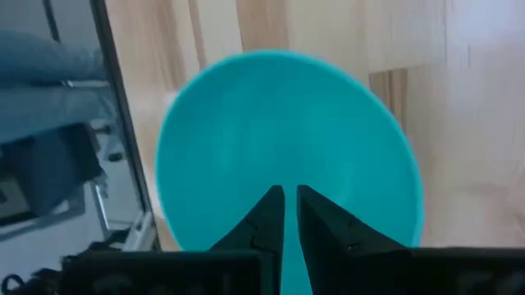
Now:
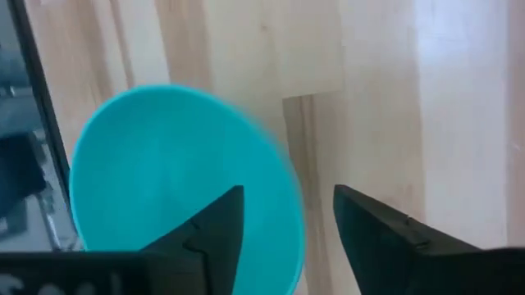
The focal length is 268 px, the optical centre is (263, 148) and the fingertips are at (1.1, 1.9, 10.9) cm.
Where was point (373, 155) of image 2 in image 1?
[476, 137]
